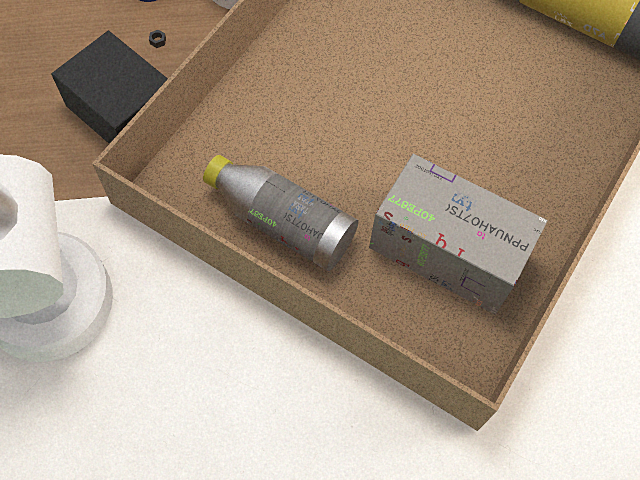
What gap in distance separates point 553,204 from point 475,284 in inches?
5.58

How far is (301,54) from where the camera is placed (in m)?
0.837

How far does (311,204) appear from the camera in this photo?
0.701m

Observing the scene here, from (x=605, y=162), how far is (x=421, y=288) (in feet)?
0.774

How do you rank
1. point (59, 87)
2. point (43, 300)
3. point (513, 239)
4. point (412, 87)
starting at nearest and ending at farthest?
point (43, 300) → point (513, 239) → point (59, 87) → point (412, 87)

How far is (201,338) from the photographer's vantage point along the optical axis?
0.704 metres

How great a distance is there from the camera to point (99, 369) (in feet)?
2.263

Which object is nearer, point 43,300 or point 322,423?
point 43,300

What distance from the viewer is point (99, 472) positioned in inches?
25.69

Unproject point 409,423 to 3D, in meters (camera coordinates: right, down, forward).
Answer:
(0.077, 0.157, 0.675)

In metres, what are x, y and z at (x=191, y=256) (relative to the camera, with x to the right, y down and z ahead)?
(-0.120, 0.015, 0.737)

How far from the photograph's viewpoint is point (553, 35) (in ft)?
2.805

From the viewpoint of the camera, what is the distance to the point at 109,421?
671 mm

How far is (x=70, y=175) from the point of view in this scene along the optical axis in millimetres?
771

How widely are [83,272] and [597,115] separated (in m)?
0.531

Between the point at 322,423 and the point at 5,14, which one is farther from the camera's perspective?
the point at 5,14

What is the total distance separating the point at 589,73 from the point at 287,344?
0.434 metres
